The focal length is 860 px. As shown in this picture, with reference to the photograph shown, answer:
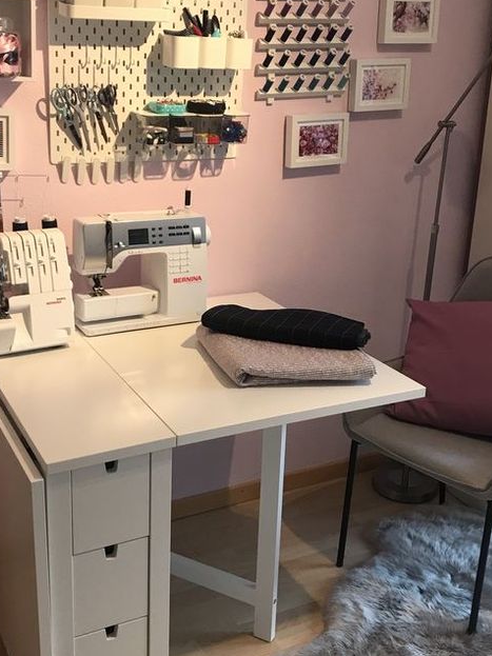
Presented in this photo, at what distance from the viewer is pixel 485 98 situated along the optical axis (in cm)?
297

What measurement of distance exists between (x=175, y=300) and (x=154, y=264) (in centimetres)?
11

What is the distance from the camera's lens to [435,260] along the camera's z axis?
3.08 metres

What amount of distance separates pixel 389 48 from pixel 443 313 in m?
0.87

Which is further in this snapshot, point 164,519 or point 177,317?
point 177,317

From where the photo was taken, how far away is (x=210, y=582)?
2336 mm

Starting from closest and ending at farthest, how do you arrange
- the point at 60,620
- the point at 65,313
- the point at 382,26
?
the point at 60,620 → the point at 65,313 → the point at 382,26

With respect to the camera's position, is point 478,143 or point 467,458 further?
point 478,143

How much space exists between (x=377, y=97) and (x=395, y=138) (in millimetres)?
174

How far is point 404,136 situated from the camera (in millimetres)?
2857

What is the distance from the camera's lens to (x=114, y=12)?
6.86 ft

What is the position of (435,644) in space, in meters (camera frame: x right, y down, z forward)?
(0.49, 0.82, 2.26)

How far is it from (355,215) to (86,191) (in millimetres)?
948

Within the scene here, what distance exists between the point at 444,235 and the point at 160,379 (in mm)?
1460

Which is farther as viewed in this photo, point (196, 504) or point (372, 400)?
point (196, 504)

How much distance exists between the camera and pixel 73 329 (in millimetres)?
2200

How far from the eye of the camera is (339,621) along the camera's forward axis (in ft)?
7.63

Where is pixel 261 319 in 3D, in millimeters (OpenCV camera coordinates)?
(39, -22, 2153)

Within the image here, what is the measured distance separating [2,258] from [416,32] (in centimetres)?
154

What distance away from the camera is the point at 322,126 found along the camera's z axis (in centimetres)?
265

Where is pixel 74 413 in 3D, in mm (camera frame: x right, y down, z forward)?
(-362, 179, 1805)

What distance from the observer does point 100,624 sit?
5.99 ft

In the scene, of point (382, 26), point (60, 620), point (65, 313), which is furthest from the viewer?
point (382, 26)
